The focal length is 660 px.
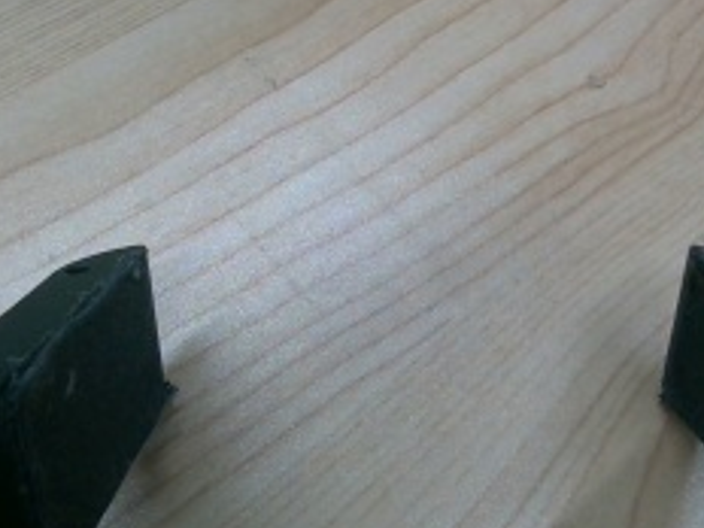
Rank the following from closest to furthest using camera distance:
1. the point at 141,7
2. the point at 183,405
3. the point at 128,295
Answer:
1. the point at 128,295
2. the point at 183,405
3. the point at 141,7

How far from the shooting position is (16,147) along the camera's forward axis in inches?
5.02

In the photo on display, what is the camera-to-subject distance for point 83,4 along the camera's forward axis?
14.4 cm

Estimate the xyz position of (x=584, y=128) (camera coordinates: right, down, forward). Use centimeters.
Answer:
(4.5, -2.6, 12.8)

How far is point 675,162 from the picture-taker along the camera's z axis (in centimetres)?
12.4

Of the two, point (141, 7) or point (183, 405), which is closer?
point (183, 405)

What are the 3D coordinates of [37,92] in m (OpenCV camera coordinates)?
(-0.062, -0.034, 0.133)

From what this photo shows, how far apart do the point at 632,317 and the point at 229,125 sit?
0.082m

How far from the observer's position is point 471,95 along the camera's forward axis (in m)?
0.132

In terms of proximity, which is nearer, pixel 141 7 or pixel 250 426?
pixel 250 426

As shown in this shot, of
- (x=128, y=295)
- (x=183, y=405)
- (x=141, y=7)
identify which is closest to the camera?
(x=128, y=295)

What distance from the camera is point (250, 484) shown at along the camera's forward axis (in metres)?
0.099

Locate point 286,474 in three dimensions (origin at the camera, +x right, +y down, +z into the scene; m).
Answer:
(-0.010, 0.032, 0.099)

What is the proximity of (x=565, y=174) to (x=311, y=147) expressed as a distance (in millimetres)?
48

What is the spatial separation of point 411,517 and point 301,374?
28 mm

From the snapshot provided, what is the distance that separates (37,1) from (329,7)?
0.203ft

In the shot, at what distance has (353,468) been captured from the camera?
10.0cm

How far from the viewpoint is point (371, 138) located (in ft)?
0.417

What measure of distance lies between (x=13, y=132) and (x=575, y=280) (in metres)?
0.108

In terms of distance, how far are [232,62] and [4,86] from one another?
0.148 feet

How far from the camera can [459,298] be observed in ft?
0.367

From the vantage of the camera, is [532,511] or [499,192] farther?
[499,192]

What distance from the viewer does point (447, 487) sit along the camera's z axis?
0.098m
